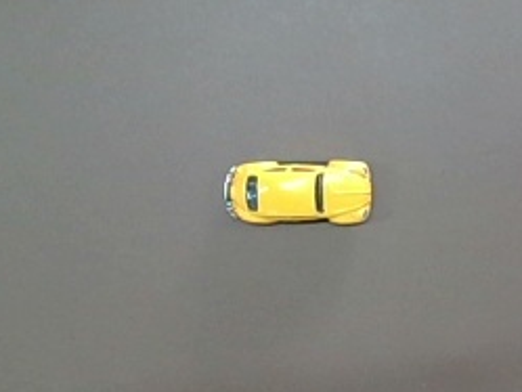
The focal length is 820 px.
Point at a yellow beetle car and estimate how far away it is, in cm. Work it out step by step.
Location: (273, 191)
Opposite edges: (225, 191), (372, 191)
Apparent size = 372 − 225 = 147 px
Physical size ≈ 11.0 cm
Distance = focal length × physical size ÷ apparent size = 820 × 11.0 ÷ 147 = 61.4 cm
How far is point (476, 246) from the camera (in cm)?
63.4
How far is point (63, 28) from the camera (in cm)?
61.0
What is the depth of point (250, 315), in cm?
63.9
